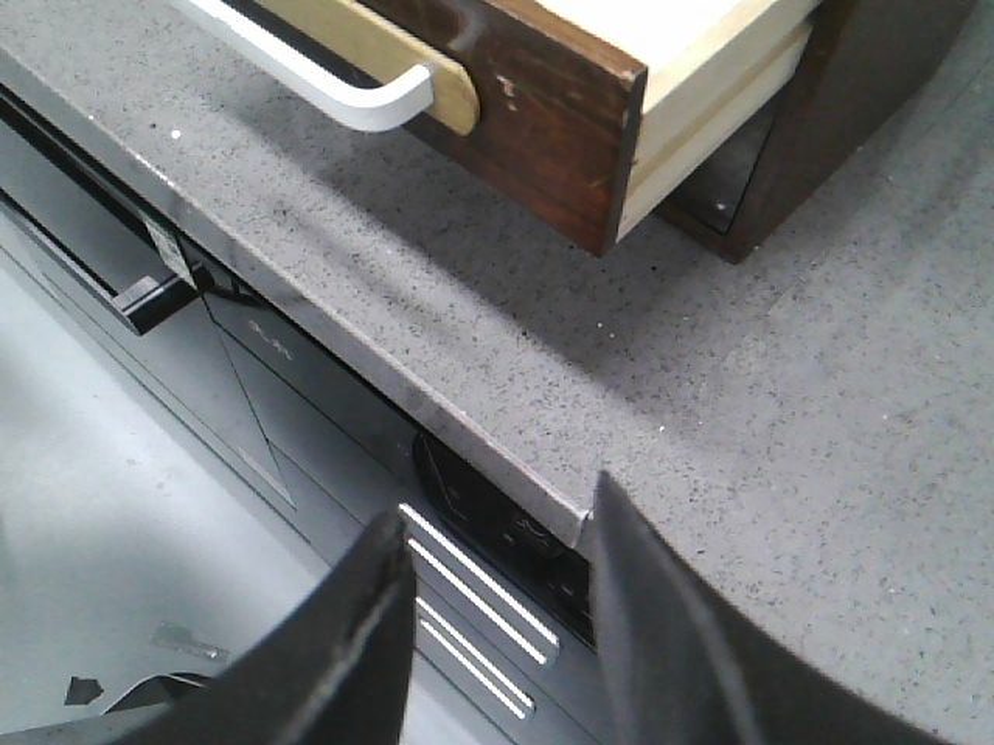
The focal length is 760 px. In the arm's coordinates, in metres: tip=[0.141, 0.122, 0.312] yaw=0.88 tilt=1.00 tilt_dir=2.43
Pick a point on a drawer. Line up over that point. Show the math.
Drawer: pixel (584, 107)
Where the gripper would land: below the image
Offset right in the image ≈ 0.027 m
Offset up in the image ≈ 0.161 m
Image right, in the arm's axes = (cos(yaw), sin(yaw)) = (cos(0.88), sin(0.88)) = (0.637, 0.771)
Image up, in the arm's axes = (-sin(yaw), cos(yaw)) = (-0.771, 0.637)
Move = offset right × image right + offset up × image up = 0.027 × (0.637, 0.771) + 0.161 × (-0.771, 0.637) = (-0.107, 0.123) m
Goal = tip + move = (0.141, 0.122) + (-0.107, 0.123) = (0.034, 0.245) m
Length of the move = √((-0.107)² + 0.123²) = 0.163 m
Already lined up (within 0.02 m)? 0.163 ≥ 0.02, so no
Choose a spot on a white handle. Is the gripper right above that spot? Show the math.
White handle: pixel (367, 109)
Where the gripper would land: below the image
Offset right in the image ≈ -0.045 m
Offset up in the image ≈ 0.185 m
Image right, in the arm's axes = (cos(yaw), sin(yaw)) = (cos(0.88), sin(0.88)) = (0.637, 0.771)
Image up, in the arm's axes = (-sin(yaw), cos(yaw)) = (-0.771, 0.637)
Move = offset right × image right + offset up × image up = -0.045 × (0.637, 0.771) + 0.185 × (-0.771, 0.637) = (-0.171, 0.083) m
Goal = tip + move = (0.141, 0.122) + (-0.171, 0.083) = (-0.030, 0.205) m
Length of the move = √((-0.171)² + 0.083²) = 0.190 m
Lined up (within 0.02 m)? 0.190 ≥ 0.02, so no
